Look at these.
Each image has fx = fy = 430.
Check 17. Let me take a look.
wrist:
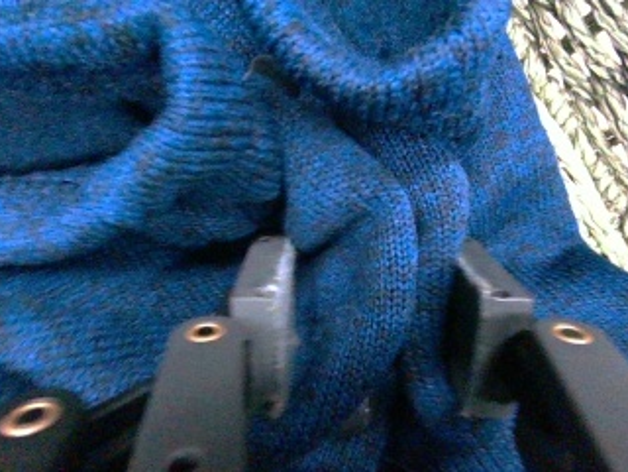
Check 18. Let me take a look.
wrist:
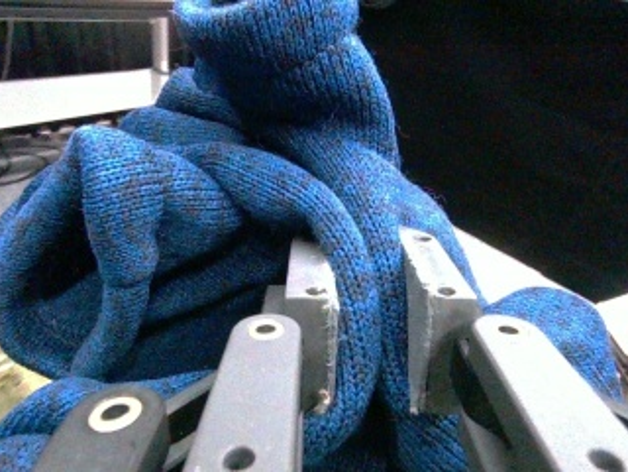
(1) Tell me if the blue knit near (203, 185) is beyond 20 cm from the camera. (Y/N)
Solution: N.
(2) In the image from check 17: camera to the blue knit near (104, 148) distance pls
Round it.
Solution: The camera sees the blue knit near (104, 148) at a depth of 8 cm.
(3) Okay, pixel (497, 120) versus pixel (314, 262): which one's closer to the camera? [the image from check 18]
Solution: Of pixel (497, 120) and pixel (314, 262), nearest the camera position is pixel (314, 262).
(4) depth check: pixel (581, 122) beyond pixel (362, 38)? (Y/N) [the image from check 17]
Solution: Y.
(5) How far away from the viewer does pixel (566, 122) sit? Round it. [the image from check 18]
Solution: Measured from the camera, pixel (566, 122) is 108 cm away.
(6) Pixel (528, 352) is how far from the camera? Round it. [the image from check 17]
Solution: Pixel (528, 352) sits 7 cm from the camera.
